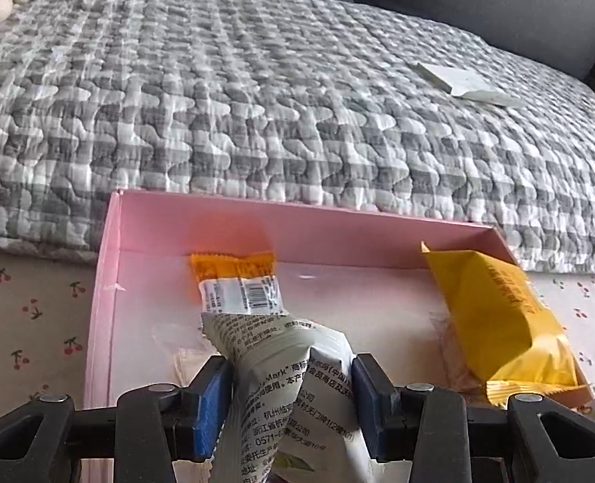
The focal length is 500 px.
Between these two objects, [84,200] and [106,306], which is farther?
[84,200]

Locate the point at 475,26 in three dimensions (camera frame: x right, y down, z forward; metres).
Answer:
(0.314, -0.379, 0.777)

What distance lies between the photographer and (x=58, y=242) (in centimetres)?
26.9

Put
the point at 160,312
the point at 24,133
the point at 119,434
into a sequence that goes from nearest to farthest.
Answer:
the point at 119,434
the point at 160,312
the point at 24,133

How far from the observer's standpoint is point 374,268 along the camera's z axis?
32.6cm

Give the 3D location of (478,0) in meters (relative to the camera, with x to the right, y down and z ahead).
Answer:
(0.315, -0.421, 0.751)

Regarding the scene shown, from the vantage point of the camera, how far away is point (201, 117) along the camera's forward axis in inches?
12.69

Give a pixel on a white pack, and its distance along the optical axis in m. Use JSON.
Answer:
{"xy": [286, 385], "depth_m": 0.123}

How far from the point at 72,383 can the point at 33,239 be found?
95 millimetres

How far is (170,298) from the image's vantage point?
0.872 ft

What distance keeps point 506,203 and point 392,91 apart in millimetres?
135

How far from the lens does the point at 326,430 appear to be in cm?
12.4

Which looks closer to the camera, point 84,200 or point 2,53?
point 84,200

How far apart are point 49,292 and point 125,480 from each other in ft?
0.73

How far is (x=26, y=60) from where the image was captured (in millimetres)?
335

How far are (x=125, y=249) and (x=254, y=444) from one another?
186 millimetres

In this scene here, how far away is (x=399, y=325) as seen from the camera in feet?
0.97

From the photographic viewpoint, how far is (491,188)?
0.36 metres
